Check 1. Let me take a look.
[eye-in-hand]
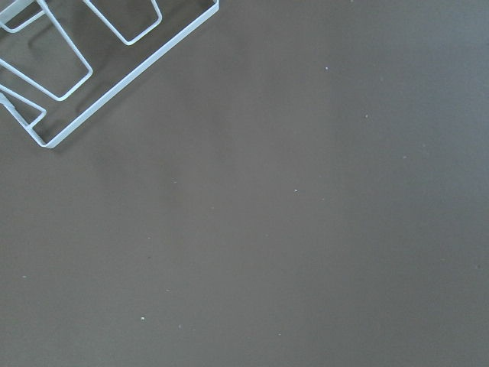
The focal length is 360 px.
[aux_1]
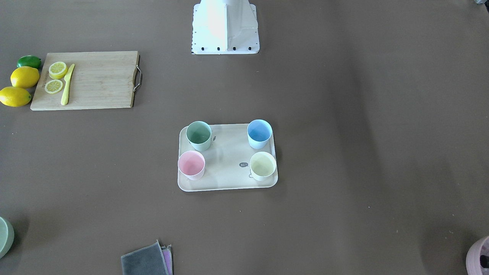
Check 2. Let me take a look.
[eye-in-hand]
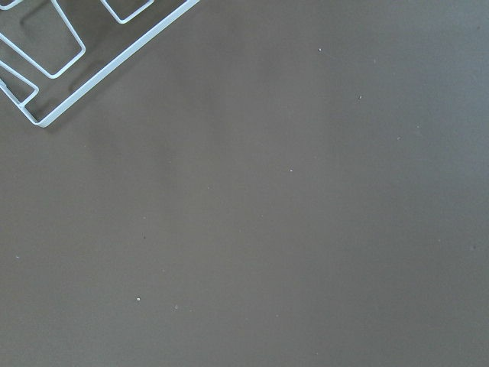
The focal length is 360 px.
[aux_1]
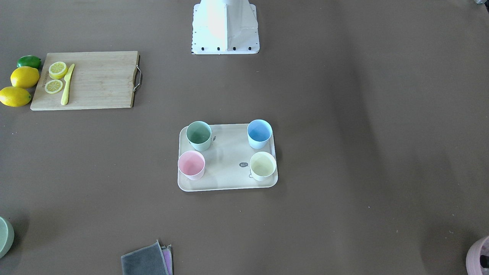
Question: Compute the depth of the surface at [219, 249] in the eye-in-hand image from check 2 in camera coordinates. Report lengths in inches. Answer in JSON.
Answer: {"result_in": 14.4}

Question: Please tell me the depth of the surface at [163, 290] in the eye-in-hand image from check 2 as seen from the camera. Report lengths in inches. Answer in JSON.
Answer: {"result_in": 14.2}

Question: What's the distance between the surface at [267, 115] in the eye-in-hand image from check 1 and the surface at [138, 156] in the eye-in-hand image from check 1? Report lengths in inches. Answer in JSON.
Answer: {"result_in": 5.5}

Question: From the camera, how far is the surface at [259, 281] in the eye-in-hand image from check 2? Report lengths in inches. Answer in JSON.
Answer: {"result_in": 14.5}

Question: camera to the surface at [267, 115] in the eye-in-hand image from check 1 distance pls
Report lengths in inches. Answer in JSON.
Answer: {"result_in": 14.7}

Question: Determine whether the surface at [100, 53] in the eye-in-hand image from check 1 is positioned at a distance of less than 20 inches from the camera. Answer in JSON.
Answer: {"result": true}

